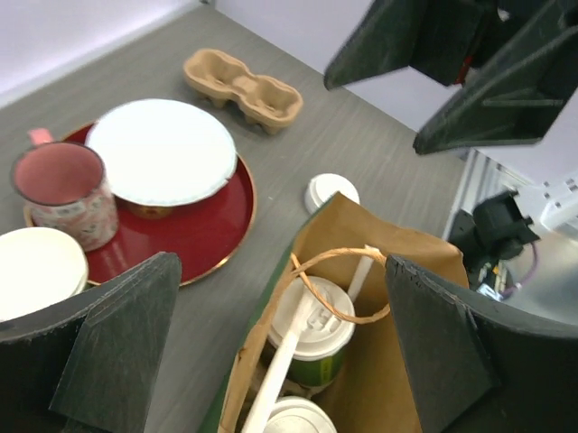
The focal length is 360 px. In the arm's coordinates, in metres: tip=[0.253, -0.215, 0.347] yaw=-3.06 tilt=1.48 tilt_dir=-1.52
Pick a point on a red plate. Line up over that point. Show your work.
Red plate: pixel (205, 230)
Where the gripper would land: (216, 387)
Gap right in the image ≈ -0.037 m
Gap up in the image ≈ 0.207 m
Image right, in the arm's axes = (cos(yaw), sin(yaw)) = (cos(-3.06), sin(-3.06)) = (-0.997, -0.082)
Image up, in the arm's axes = (-sin(yaw), cos(yaw)) = (0.082, -0.997)
Move = gap right × image right + gap up × image up = -0.037 × (-0.997, -0.082) + 0.207 × (0.082, -0.997) = (0.054, -0.203) m
New position = tip + move = (0.253, -0.215) + (0.054, -0.203) = (0.307, -0.418) m
Length of the move = √(0.054² + (-0.203)²) = 0.210 m
Already lined up (within 0.02 m)? 0.210 ≥ 0.02, so no
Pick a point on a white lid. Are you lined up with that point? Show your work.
White lid: pixel (326, 334)
Where the gripper would land: (216, 387)
Gap right in the image ≈ 0.084 m
Gap up in the image ≈ 0.025 m
Image right, in the arm's axes = (cos(yaw), sin(yaw)) = (cos(-3.06), sin(-3.06)) = (-0.997, -0.082)
Image up, in the arm's axes = (-sin(yaw), cos(yaw)) = (0.082, -0.997)
Move = gap right × image right + gap up × image up = 0.084 × (-0.997, -0.082) + 0.025 × (0.082, -0.997) = (-0.082, -0.032) m
New position = tip + move = (0.253, -0.215) + (-0.082, -0.032) = (0.171, -0.247) m
Length of the move = √((-0.082)² + (-0.032)²) = 0.088 m
Lined up (within 0.02 m)? 0.088 ≥ 0.02, so no
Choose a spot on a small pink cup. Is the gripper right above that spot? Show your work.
Small pink cup: pixel (59, 176)
Where the gripper would land: (216, 387)
Gap right in the image ≈ -0.195 m
Gap up in the image ≈ 0.179 m
Image right, in the arm's axes = (cos(yaw), sin(yaw)) = (cos(-3.06), sin(-3.06)) = (-0.997, -0.082)
Image up, in the arm's axes = (-sin(yaw), cos(yaw)) = (0.082, -0.997)
Move = gap right × image right + gap up × image up = -0.195 × (-0.997, -0.082) + 0.179 × (0.082, -0.997) = (0.209, -0.162) m
New position = tip + move = (0.253, -0.215) + (0.209, -0.162) = (0.462, -0.377) m
Length of the move = √(0.209² + (-0.162)²) = 0.264 m
Lined up (within 0.02 m)? 0.264 ≥ 0.02, so no
